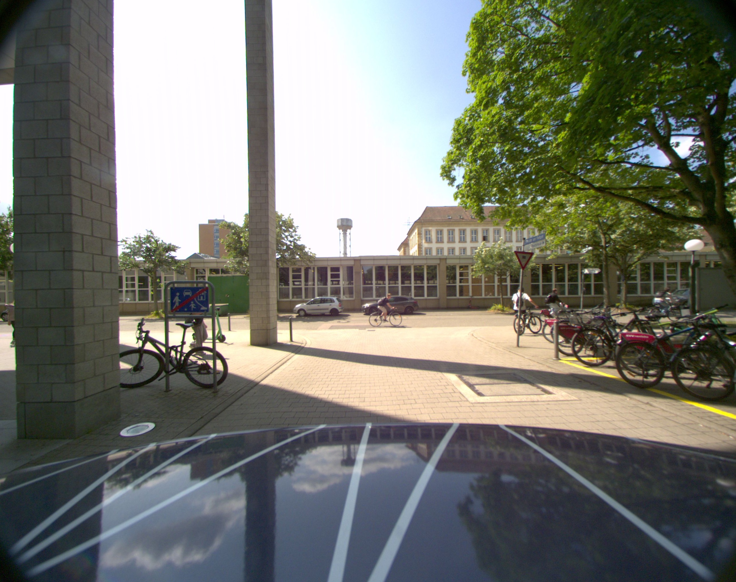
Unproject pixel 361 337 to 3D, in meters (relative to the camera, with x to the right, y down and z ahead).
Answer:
(-0.31, 1.82, 10.81)

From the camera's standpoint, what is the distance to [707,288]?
7.45 meters

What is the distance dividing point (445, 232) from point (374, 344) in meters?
58.6

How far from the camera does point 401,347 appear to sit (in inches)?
341

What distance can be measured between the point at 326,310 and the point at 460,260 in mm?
12660

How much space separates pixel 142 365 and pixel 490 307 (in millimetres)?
24344

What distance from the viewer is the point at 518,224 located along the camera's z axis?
9.66m

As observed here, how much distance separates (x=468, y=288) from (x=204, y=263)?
24.0 meters

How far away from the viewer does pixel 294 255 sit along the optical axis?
767 inches

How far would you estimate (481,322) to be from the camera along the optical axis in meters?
15.3

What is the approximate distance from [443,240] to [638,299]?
41.7m

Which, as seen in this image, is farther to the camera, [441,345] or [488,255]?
[488,255]

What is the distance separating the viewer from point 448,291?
978 inches

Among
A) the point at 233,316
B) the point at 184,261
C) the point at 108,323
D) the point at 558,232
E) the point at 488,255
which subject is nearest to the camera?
the point at 108,323

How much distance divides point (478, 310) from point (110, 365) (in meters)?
23.8

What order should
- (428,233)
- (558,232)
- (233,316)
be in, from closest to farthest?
1. (558,232)
2. (233,316)
3. (428,233)

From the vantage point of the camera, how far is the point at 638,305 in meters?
23.5

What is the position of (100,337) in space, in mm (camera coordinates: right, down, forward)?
(-3188, 512, 3063)

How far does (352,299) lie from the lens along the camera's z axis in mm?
23733

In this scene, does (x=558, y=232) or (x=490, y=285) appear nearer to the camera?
(x=558, y=232)

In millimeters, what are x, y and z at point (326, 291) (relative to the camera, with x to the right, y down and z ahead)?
(-3984, -213, 23912)

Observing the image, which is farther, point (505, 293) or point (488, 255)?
point (505, 293)

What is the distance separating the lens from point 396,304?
19656 mm
